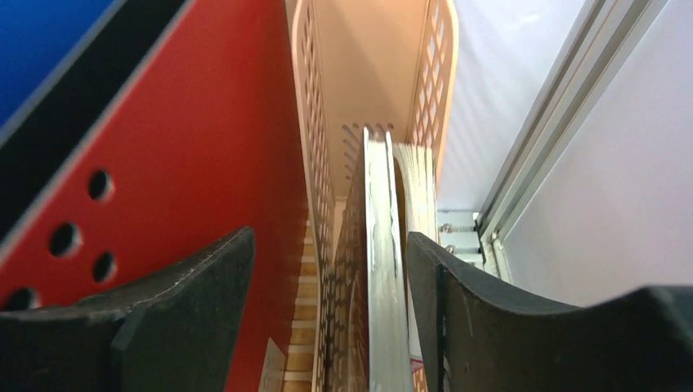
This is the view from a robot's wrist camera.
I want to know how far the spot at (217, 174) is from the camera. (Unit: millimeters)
The spot at (217, 174) sits about 151 mm away.
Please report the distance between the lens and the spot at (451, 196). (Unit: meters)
The depth is 0.428 m.
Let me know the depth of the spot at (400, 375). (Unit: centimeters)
14.1 cm, roughly.
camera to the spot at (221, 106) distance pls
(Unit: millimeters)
Roughly 148 mm from the viewpoint.
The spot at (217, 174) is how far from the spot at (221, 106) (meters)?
Roughly 0.029 m in a straight line.
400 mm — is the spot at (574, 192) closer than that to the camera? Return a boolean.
true
